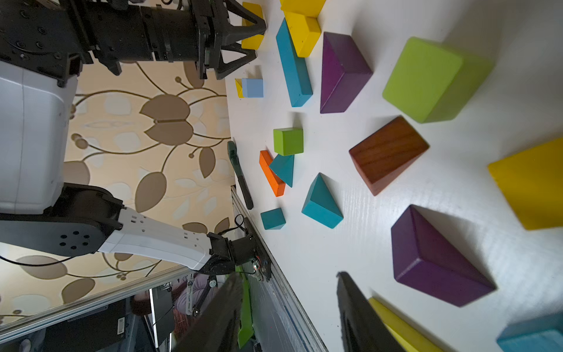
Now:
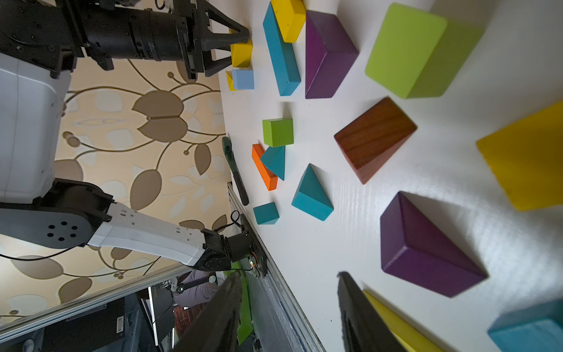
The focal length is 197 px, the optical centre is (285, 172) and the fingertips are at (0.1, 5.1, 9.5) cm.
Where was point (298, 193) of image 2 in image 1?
[308, 201]
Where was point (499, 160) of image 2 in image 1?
[509, 184]
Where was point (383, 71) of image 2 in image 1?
[400, 96]
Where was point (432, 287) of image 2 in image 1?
[443, 297]
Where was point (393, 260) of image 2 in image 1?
[406, 270]
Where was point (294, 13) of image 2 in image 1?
[309, 31]
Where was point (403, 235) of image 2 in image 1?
[416, 247]
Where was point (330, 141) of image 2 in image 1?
[341, 153]
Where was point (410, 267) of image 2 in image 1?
[422, 277]
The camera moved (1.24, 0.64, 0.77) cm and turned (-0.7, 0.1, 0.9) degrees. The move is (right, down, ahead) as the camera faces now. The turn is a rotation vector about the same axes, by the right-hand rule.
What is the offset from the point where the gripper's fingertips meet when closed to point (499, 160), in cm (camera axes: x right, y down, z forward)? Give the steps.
Match in image 1: (509, 184)
Lens distortion: small, but non-square pixels can throw off triangulation
Estimated depth ≈ 7.7 cm
Right of the camera = (x − centre x) × depth / focal length = (499 − 285) × 7.7 / 197 = 8.4 cm
Down from the camera = (y − centre y) × depth / focal length = (160 − 172) × 7.7 / 197 = -0.5 cm
From the fingertips = (right, down, depth) − fingertips = (8.4, -0.5, 7.7) − (0.1, 5.1, 9.5) = (8.3, -5.6, -1.8) cm
Between the fingers? no
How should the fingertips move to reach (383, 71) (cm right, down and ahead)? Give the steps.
Match in image 1: (400, 96)
Lens distortion: small
With the camera's turn undone = (400, 96) rotated by (0.7, -0.1, -0.9) degrees = (399, 91)
Disparity in y = 91 − 71 = 20 px
Pixels from centre = 91 − 172 = -81 px
Depth = (focal length × move down − pixels from centre × move ahead) / disparity = (197 × 0.64 − (-81) × 0.77) / 20 = (126.08 − (-62.37)) / 20 = 188.45 / 20 = 9.4 cm
Right of the camera ≈ 4.6 cm
Down from the camera ≈ -4.5 cm
From the fingertips = (right, down, depth) − fingertips = (4.6, -4.5, 9.4) − (0.1, 5.1, 9.5) = (4.5, -9.6, -0.1) cm
Between the fingers? no
